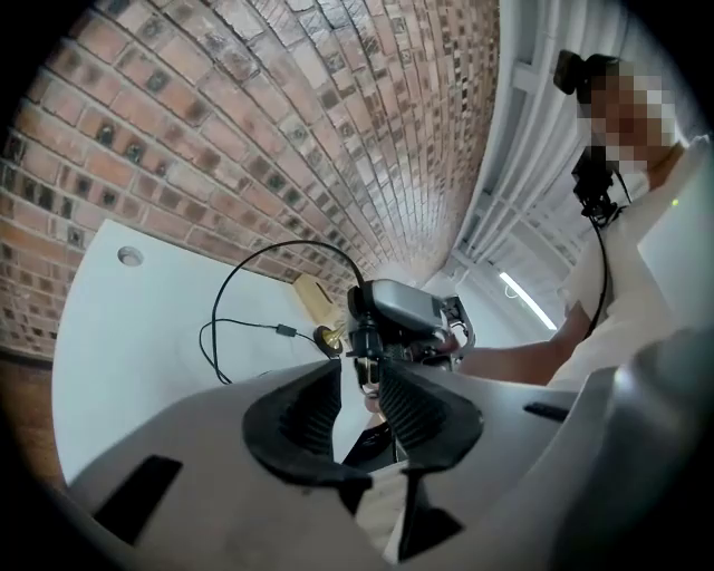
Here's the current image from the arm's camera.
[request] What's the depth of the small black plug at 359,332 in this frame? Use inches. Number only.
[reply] 4.1
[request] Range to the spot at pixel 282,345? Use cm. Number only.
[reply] 40.9
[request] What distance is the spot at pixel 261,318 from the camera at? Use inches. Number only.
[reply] 16.5
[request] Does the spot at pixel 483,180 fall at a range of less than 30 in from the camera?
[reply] no
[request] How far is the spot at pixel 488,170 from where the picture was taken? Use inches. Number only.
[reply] 48.1
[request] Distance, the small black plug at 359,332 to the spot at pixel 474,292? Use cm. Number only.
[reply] 381.0
